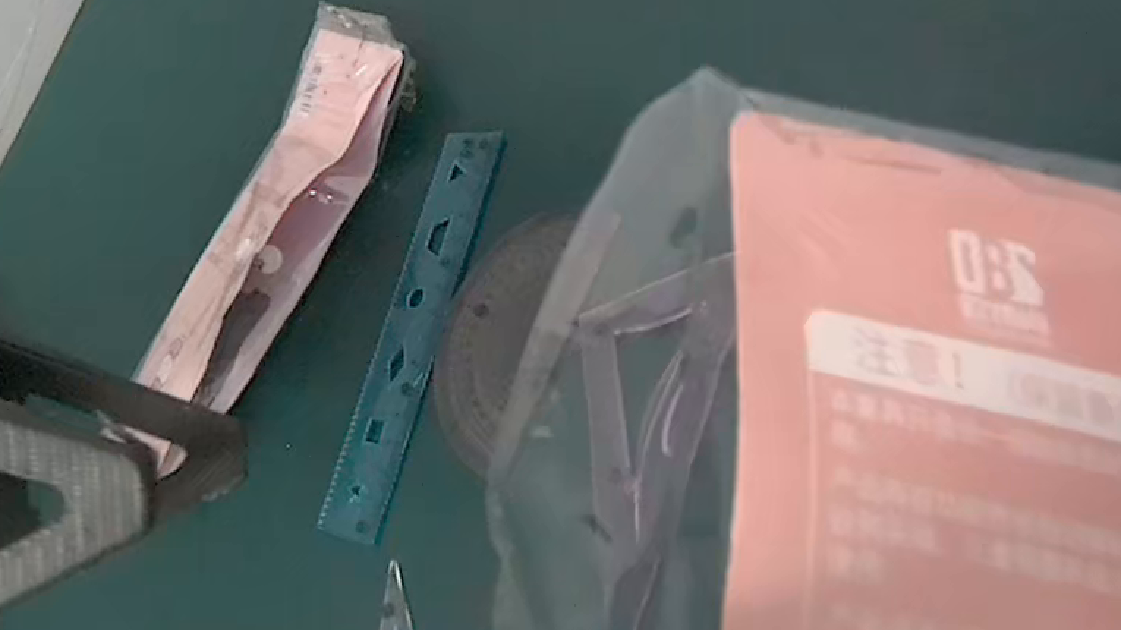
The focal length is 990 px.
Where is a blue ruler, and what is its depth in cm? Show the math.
Pixel: (359, 495)
Edge pixels: (345, 539), (475, 134)
Size in the image = sqrt((475 - 345)**2 + (539 - 134)**2) = 425 px
Physical size ~ 16.2 cm
Depth = focal length * physical size / size in the image = 990 * 16.2 / 425 = 37.7 cm
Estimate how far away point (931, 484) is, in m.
0.131
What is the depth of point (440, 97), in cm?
44.2
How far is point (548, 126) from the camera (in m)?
0.396
